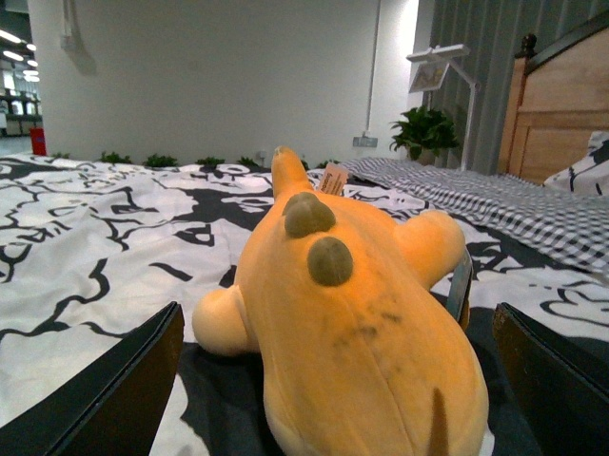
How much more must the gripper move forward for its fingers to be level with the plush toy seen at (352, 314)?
Around 25 mm forward.
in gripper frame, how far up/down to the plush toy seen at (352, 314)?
Move 23 mm down.
